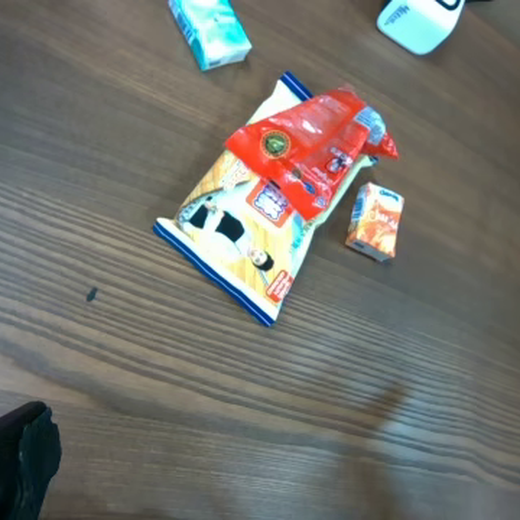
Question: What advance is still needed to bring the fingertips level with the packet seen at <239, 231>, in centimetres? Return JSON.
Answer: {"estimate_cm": 31.1}

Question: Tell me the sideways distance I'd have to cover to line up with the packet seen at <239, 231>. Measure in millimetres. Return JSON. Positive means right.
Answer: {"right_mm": -47}

